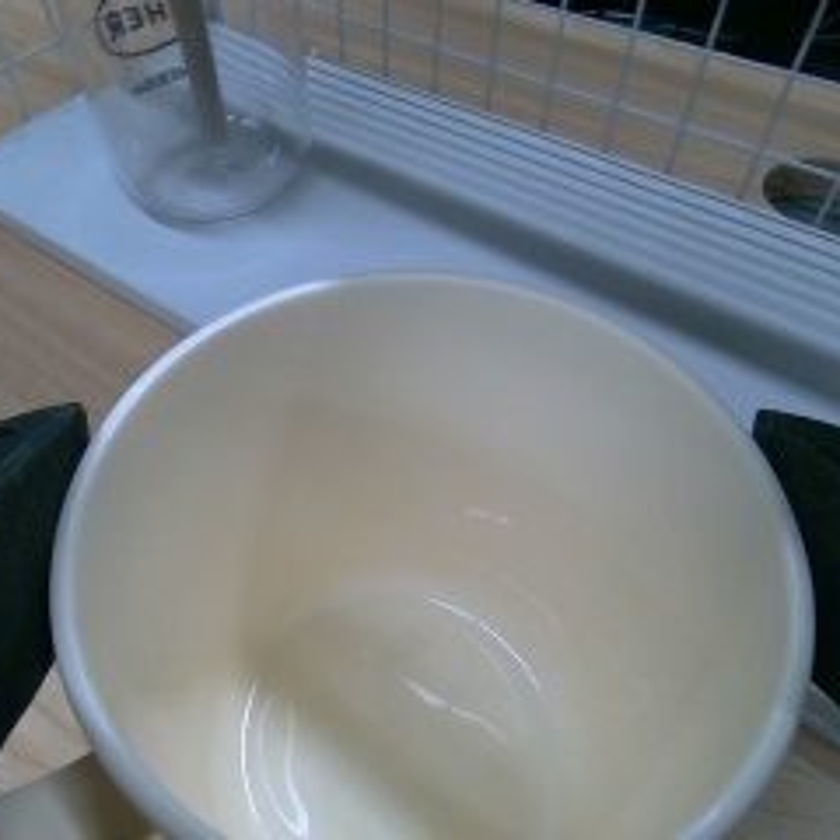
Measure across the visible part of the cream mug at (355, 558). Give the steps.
Real size ~ 7.9 cm
Edges: (57, 558), (799, 558)
Size in the image = 799 - 57 = 742 px
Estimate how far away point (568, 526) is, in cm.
11.9
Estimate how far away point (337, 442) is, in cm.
12.6
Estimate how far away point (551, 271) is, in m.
0.239
